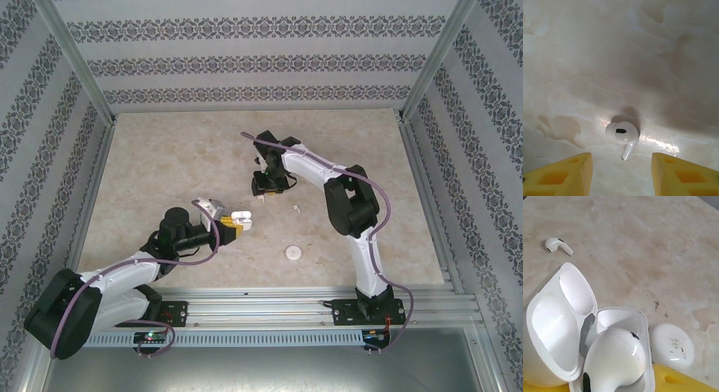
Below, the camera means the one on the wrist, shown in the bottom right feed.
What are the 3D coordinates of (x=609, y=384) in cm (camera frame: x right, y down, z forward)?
(-0.3, 2.2, 7.2)

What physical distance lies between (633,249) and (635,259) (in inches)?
0.76

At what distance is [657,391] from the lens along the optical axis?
0.072 metres

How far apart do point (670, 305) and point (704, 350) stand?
61 millimetres

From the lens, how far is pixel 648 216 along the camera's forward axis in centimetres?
46.9

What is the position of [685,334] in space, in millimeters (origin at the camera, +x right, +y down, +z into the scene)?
(63, 40, 293)

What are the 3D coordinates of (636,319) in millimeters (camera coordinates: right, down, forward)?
(5, 9, 108)

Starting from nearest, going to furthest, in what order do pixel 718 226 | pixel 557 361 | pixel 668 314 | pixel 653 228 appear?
pixel 557 361
pixel 668 314
pixel 653 228
pixel 718 226

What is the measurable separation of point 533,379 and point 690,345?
0.238 metres

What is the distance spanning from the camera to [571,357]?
2.98 inches

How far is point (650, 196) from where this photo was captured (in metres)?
0.523

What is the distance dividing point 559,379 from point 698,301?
0.329 m

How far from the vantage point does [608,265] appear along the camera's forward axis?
0.343m

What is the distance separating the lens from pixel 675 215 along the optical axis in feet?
1.696

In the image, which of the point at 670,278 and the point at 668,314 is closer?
the point at 668,314

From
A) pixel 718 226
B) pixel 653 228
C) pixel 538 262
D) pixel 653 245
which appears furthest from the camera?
pixel 718 226

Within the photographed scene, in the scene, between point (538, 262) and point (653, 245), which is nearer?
point (538, 262)

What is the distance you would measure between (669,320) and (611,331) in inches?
10.29

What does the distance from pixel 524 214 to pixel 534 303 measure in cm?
29.7

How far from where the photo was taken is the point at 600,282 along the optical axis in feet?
1.044

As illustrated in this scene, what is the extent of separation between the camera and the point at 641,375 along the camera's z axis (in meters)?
0.075

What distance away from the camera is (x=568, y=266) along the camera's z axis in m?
0.106
